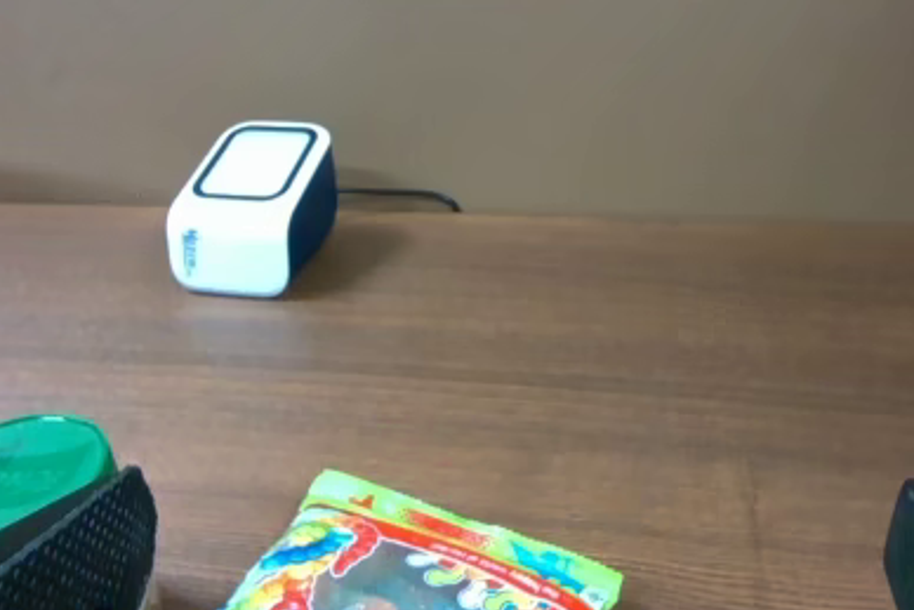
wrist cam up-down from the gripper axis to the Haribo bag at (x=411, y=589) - Down by 15 centimeters
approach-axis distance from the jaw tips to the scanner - 39 centimeters
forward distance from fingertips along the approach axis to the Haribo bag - 11 centimeters
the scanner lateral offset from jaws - Left by 18 centimeters
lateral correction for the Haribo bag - Left
